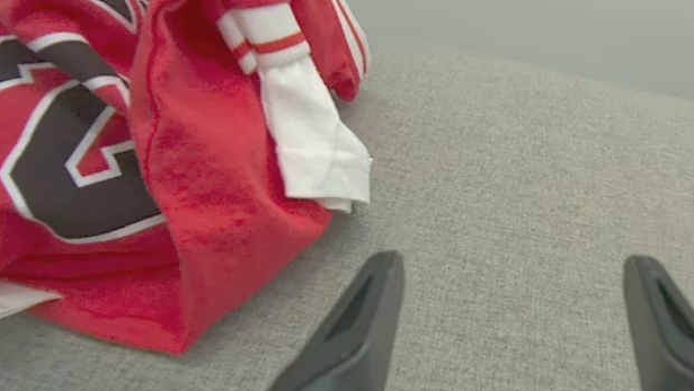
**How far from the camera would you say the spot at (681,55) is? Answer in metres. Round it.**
~0.63 meters

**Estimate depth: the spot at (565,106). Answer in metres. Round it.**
~0.35 meters

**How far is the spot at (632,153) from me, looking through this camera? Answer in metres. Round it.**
~0.30 meters

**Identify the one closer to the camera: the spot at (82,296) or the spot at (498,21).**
the spot at (82,296)

